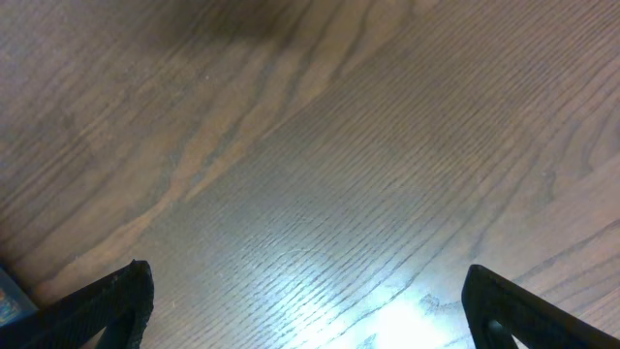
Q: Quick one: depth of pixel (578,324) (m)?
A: 0.061
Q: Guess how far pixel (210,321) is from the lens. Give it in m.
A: 0.255
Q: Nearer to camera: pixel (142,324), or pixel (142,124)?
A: pixel (142,324)
